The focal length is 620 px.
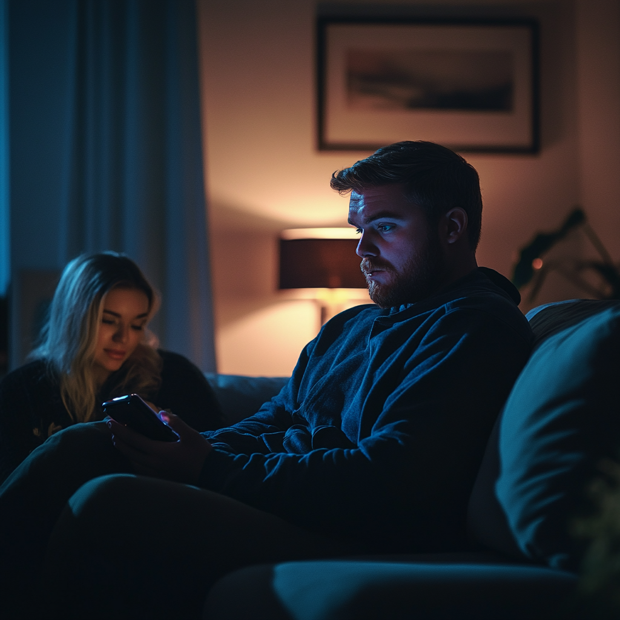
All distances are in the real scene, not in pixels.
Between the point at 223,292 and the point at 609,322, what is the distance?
2618mm

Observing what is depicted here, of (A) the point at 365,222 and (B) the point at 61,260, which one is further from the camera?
(B) the point at 61,260

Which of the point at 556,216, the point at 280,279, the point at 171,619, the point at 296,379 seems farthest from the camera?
the point at 556,216

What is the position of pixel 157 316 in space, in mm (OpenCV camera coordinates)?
(-769, 32, 3119)

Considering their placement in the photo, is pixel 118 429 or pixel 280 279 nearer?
pixel 118 429

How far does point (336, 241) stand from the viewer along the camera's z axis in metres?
2.68

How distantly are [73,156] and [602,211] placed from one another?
2.69m

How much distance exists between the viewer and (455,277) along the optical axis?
3.92 ft

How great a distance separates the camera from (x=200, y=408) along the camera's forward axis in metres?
1.69

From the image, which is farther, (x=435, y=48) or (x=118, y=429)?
(x=435, y=48)

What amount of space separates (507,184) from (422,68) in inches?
30.1

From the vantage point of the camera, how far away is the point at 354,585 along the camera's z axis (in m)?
0.59

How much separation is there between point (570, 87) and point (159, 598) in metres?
3.34

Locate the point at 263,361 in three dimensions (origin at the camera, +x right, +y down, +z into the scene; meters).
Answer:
(-0.24, 0.27, 3.24)

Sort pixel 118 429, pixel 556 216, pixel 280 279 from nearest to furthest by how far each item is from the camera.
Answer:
1. pixel 118 429
2. pixel 280 279
3. pixel 556 216

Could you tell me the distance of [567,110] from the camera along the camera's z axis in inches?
130

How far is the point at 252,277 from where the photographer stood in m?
3.26

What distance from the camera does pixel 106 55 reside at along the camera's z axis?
3045mm

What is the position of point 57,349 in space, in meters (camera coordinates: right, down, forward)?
(-0.73, 0.11, 1.77)

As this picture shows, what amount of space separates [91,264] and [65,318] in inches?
6.8

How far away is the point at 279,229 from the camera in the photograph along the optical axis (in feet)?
10.8

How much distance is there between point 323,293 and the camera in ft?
9.47

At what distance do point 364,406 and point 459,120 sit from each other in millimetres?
2637
